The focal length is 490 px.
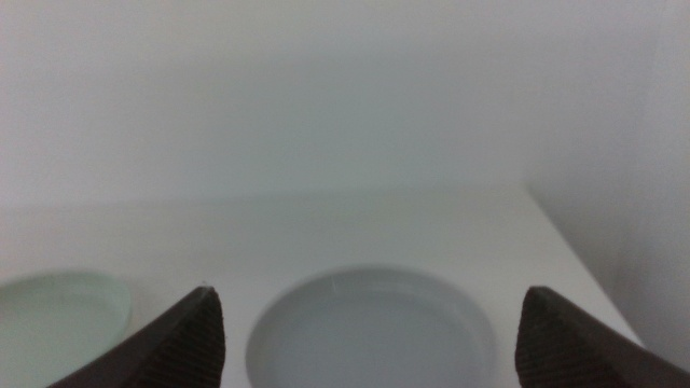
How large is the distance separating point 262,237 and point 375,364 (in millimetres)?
243

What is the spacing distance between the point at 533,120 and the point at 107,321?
525 millimetres

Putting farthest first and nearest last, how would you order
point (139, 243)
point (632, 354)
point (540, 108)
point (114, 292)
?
point (540, 108), point (139, 243), point (114, 292), point (632, 354)

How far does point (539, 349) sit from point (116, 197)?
0.664 metres

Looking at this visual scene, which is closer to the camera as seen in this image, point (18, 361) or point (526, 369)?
point (526, 369)

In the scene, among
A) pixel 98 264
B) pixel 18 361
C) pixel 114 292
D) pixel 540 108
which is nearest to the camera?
pixel 18 361

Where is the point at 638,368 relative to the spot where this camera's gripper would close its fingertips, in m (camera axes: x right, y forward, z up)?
(0.041, -0.039, 0.003)

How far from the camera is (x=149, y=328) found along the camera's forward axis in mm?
94

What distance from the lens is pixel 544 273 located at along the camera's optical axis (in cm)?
47.2

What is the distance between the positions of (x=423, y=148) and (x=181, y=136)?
1.025ft

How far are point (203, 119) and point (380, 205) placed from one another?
0.821 ft

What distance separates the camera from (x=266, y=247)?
0.543m

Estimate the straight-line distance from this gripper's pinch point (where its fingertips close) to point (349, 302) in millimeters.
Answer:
323

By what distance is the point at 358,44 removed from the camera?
0.584 metres

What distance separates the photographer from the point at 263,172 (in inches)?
25.57

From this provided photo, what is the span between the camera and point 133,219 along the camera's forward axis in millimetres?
621

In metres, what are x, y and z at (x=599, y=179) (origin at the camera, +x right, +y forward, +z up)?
(0.335, 0.646, 0.018)

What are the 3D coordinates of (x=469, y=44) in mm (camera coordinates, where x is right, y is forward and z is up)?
(148, 585, 177)

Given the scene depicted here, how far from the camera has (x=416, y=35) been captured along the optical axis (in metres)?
0.581

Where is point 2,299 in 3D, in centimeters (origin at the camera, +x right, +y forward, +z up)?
(-31.7, 45.2, -9.8)

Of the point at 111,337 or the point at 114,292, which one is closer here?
the point at 111,337

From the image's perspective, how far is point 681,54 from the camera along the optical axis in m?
0.533

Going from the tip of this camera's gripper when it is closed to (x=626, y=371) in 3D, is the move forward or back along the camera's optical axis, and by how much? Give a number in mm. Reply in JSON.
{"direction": "back", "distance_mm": 40}

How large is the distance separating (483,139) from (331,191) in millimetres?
210

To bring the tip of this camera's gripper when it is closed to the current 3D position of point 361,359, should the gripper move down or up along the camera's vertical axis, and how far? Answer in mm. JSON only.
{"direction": "down", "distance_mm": 95}

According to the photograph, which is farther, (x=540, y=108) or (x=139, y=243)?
(x=540, y=108)

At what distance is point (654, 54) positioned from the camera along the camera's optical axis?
1.912ft
